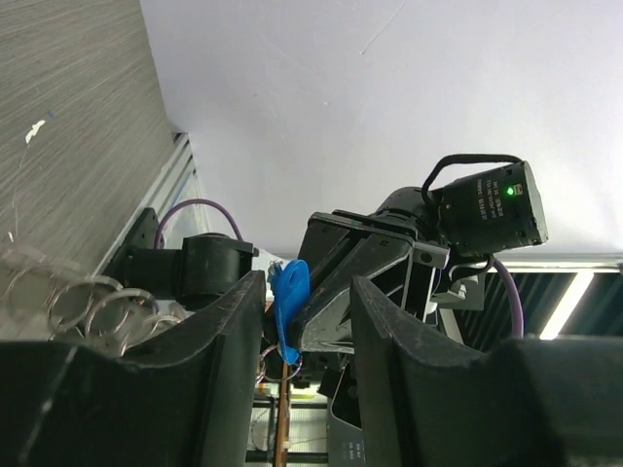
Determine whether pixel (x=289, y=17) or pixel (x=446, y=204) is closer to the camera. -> Pixel (x=446, y=204) is closest.
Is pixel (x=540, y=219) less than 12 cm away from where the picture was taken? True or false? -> False.
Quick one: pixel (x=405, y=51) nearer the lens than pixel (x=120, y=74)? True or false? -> False.
